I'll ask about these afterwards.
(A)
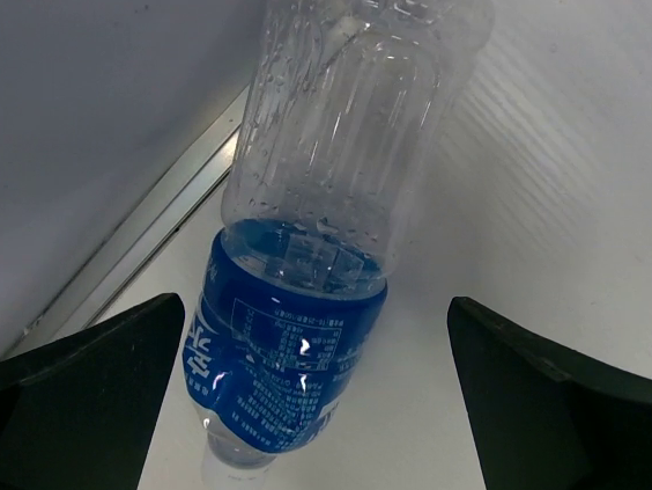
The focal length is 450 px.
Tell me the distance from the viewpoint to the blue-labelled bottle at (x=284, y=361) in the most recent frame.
14.3 cm

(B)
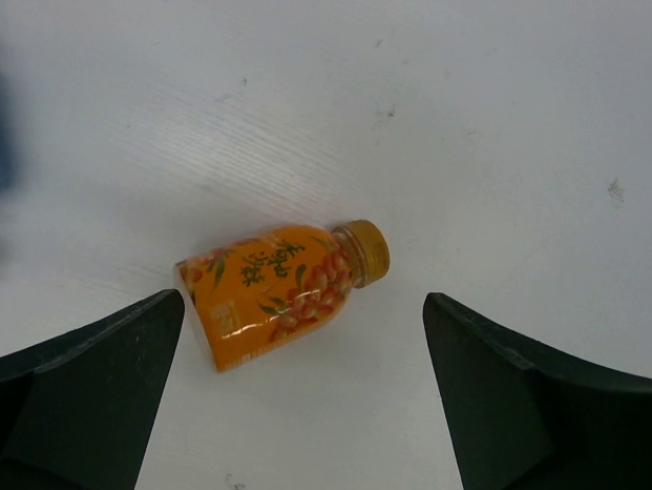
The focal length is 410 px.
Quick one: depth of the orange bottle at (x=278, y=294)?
19.9 cm

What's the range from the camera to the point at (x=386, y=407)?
29.5 cm

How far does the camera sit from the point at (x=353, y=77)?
26.2 cm

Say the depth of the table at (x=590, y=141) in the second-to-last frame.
16.3 cm

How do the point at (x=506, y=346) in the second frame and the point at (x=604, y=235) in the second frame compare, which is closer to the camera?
The point at (x=506, y=346) in the second frame

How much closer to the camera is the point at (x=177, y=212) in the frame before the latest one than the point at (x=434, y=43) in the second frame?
6.7 cm

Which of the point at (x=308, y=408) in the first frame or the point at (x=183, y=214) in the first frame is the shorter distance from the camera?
The point at (x=308, y=408) in the first frame

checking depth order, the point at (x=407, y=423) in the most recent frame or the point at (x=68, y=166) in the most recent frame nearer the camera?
The point at (x=68, y=166) in the most recent frame

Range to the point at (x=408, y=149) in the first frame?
17.7 cm

